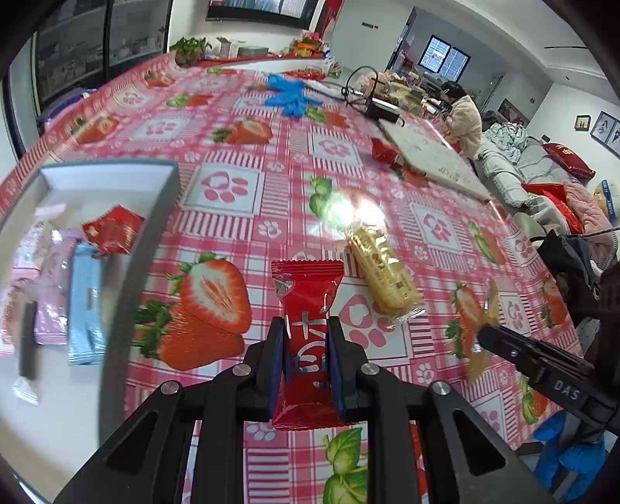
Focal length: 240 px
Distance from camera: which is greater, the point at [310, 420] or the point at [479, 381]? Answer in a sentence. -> That's the point at [479, 381].
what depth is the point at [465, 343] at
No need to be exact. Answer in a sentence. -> That's 18 centimeters.
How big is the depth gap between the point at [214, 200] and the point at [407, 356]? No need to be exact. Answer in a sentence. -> Depth difference is 3 centimeters.
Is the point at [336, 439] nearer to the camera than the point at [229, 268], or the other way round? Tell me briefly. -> Going with the point at [336, 439].
